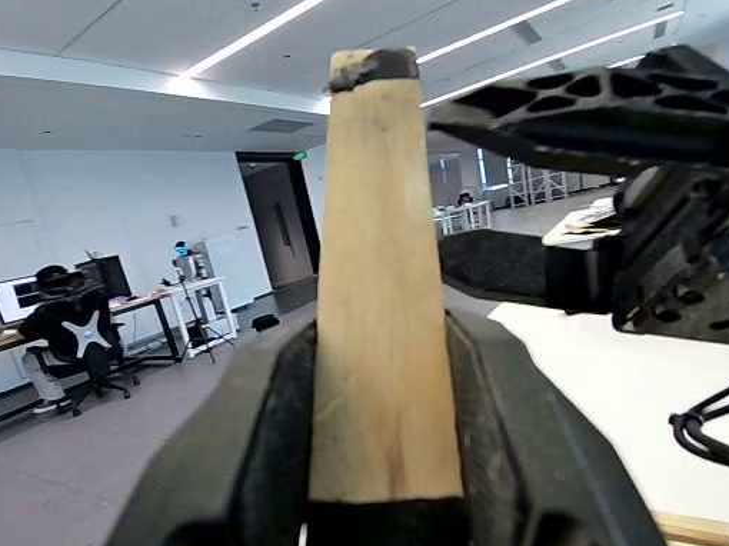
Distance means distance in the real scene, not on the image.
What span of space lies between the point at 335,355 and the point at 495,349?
0.103 feet

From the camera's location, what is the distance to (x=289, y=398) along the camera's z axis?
0.07 m

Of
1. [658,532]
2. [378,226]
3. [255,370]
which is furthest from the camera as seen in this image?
[378,226]

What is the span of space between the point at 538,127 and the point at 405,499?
92mm

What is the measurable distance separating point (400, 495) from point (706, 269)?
12.5 cm

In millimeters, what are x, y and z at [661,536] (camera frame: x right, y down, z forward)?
(32, 29, 45)

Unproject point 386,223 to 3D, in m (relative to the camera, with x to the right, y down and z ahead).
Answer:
(0.005, -0.011, 0.101)

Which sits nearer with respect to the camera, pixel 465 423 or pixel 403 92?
pixel 465 423

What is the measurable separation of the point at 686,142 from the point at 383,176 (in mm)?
78

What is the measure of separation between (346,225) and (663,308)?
0.12 meters

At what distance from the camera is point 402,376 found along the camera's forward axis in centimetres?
8.3

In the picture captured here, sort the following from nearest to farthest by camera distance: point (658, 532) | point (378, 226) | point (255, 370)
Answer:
point (658, 532) < point (255, 370) < point (378, 226)

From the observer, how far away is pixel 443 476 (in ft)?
0.25

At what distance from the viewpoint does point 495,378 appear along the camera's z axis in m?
0.07

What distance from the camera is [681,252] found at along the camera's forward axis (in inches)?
5.77

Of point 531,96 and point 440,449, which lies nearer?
point 440,449

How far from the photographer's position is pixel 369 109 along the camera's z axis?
11.4 cm

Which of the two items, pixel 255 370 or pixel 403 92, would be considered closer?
pixel 255 370

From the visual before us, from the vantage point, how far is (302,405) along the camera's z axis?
76 millimetres

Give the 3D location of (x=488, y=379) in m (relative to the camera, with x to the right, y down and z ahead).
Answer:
(0.019, 0.016, 0.066)

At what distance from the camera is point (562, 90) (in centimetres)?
11.8

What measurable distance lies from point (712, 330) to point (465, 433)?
13.1cm

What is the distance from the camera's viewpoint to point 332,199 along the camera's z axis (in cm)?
10.4
